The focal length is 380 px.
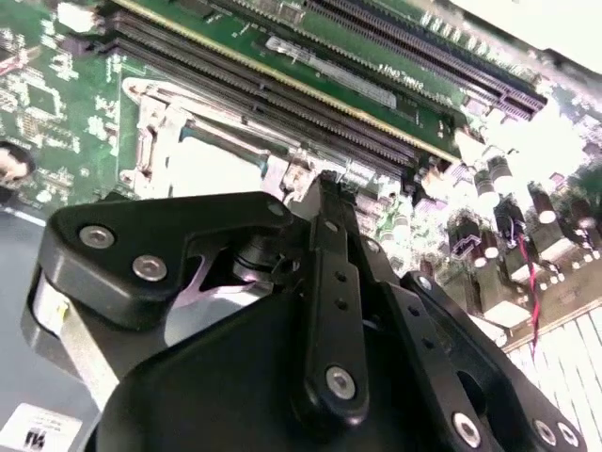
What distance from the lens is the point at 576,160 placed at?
0.481 ft

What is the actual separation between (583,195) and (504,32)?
0.266 feet

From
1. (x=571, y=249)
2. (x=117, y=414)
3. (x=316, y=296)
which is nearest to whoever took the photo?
(x=117, y=414)

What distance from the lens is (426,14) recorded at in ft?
0.400

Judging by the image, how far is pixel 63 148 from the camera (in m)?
0.198

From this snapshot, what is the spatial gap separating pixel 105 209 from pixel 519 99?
13.1cm

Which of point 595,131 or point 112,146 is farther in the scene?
point 112,146

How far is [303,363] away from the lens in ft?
0.210

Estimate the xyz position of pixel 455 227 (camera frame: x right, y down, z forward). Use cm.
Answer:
(7.6, 0.2, 18.2)

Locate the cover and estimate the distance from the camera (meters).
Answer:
(155, 123), 0.168 meters

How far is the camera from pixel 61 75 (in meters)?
0.167

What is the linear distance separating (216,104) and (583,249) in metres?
0.168

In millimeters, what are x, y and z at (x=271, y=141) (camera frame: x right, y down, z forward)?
(-12, -36, 166)

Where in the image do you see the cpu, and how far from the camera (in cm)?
[212, 165], 17.5 cm

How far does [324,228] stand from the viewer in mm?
122

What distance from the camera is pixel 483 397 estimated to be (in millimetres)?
91

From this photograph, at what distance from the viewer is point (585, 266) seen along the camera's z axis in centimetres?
15.8

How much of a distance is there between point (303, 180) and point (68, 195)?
15.0cm

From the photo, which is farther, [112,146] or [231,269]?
[112,146]
